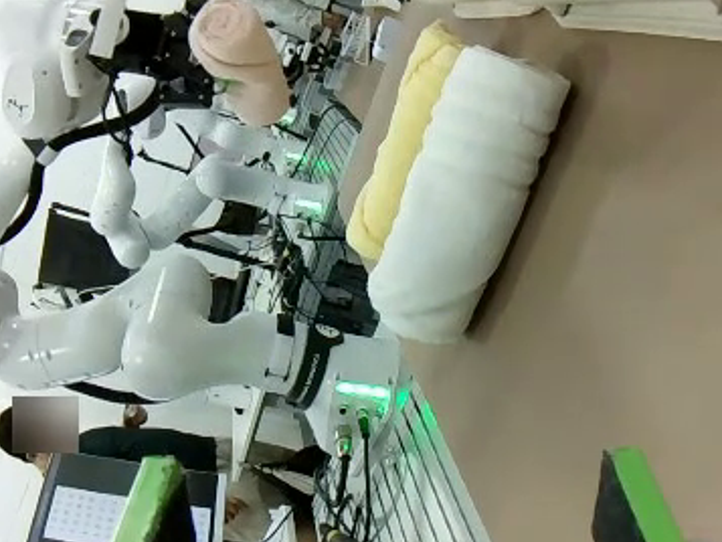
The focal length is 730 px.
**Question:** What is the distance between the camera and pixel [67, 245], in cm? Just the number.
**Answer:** 252.7

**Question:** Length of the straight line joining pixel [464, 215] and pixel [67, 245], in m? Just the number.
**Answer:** 2.336

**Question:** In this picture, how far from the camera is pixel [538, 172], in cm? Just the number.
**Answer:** 50.9

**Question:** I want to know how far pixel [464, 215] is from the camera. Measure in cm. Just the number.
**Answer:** 48.6

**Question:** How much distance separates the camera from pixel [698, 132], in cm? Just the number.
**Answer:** 34.2

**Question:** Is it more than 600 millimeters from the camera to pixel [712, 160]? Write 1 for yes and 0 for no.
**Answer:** 0

